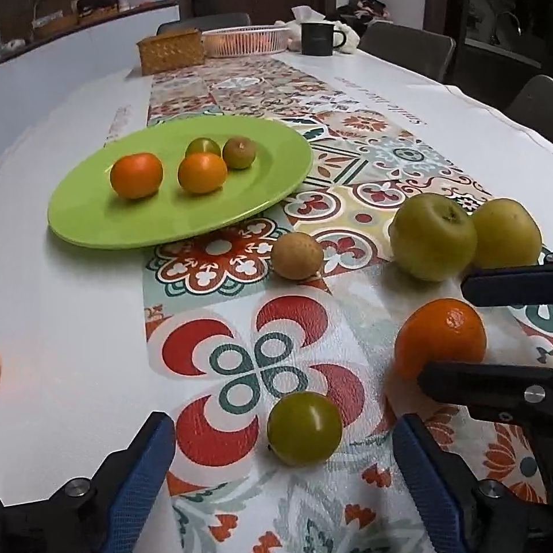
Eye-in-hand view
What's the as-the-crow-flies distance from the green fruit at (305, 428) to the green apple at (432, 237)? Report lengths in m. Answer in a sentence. From the green fruit at (305, 428) to the green apple at (432, 237) it is 0.11 metres.
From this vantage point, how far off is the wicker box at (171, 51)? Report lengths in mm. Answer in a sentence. The estimated depth of the wicker box at (171, 51) from the camera is 624 millimetres.
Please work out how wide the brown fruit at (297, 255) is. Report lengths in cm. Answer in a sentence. The width across the brown fruit at (297, 255) works out to 3 centimetres.
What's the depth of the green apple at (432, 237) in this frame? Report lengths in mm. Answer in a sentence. Measured from the camera, the green apple at (432, 237) is 159 millimetres away.
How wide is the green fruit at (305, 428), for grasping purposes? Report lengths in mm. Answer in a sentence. The width across the green fruit at (305, 428) works out to 27 millimetres.
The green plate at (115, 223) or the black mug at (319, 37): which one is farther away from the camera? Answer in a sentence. Between the black mug at (319, 37) and the green plate at (115, 223), the one that lies farther from the camera is the black mug.
